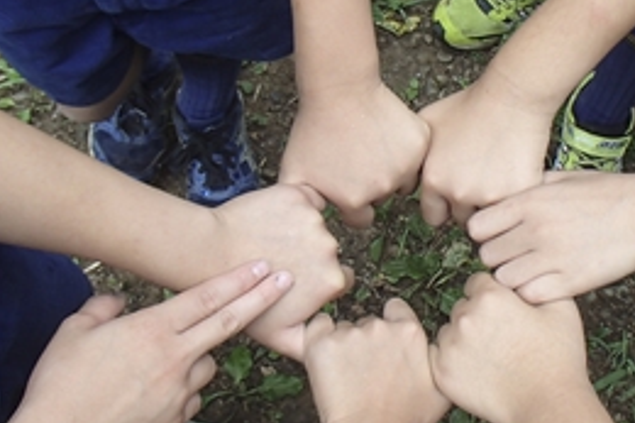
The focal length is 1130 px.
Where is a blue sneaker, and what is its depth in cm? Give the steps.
Location: (137, 123)
Opposite edges: (118, 169), (169, 57)
Apparent size = √((169 - 118)² + (169 - 57)²) = 123 px
True size ≈ 13.5 cm
Distance = focal length × true size / apparent size = 1130 × 13.5 / 123 = 124.0 cm
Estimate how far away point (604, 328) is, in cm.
120.6
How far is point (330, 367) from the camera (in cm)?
85.5
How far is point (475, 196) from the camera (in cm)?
87.6
